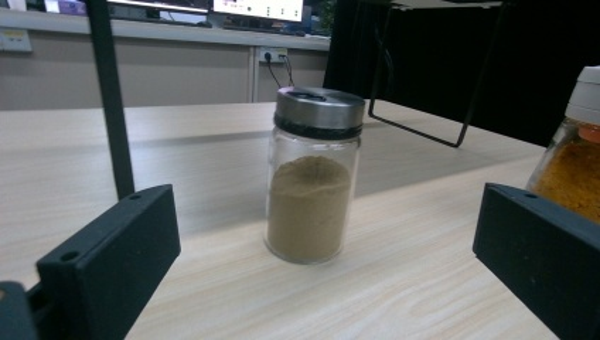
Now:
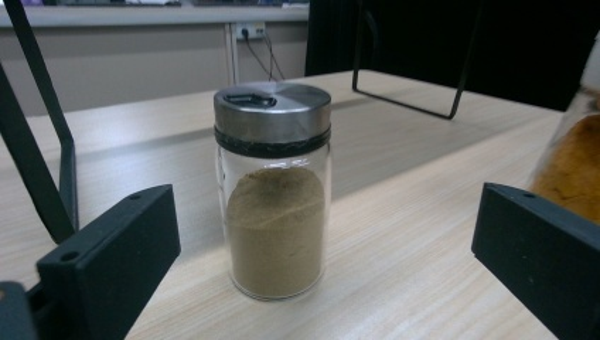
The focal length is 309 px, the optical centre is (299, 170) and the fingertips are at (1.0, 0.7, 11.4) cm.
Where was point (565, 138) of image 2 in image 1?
[551, 160]
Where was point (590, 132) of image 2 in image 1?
[573, 157]
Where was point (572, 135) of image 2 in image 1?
[557, 158]
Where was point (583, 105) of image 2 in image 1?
[567, 133]
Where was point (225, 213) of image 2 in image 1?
[271, 184]
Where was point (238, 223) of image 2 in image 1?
[282, 192]
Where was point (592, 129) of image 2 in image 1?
[574, 154]
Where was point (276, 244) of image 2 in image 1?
[312, 211]
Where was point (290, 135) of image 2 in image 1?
[335, 123]
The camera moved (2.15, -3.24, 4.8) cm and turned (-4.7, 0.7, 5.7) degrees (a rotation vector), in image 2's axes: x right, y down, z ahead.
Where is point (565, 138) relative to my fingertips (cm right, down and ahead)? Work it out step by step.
Same point in image 1: (551, 160)
Lens distortion: small
Corrected for the turn = (551, 160) rotated by (4.7, -0.7, -5.7) degrees = (544, 110)
Parallax in y = 110 - 138 = -28 px
Pixels from centre = 110 - 170 = -60 px
Depth = (focal length * move down - pixels from centre * move ahead) / parallax = (309 * (-3.24) - (-60) * 4.8) / (-28) = (-1001.16 - (-288)) / (-28) = -713.16 / (-28) = 25.5 cm
Right of the camera ≈ 22.2 cm
Down from the camera ≈ -2.7 cm
From the fingertips = (right, down, depth) - fingertips = (22.2, -2.7, 25.5) - (1.0, 0.7, 11.4) = (21.2, -3.4, 14.1) cm
Would the fingertips close on that exact spot? no
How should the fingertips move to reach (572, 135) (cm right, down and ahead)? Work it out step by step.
Same point in image 1: (557, 158)
Lens distortion: small
Corrected for the turn = (557, 158) rotated by (4.7, -0.7, -5.7) degrees = (549, 107)
Parallax in y = 107 - 135 = -28 px
Pixels from centre = 107 - 170 = -63 px
Depth = (focal length * move down - pixels from centre * move ahead) / parallax = (309 * (-3.24) - (-63) * 4.8) / (-28) = (-1001.16 - (-302.4)) / (-28) = -698.76 / (-28) = 25.0 cm
Right of the camera ≈ 22.4 cm
Down from the camera ≈ -2.9 cm
From the fingertips = (right, down, depth) - fingertips = (22.4, -2.9, 25.0) - (1.0, 0.7, 11.4) = (21.4, -3.6, 13.6) cm
Would the fingertips close on that exact spot? no
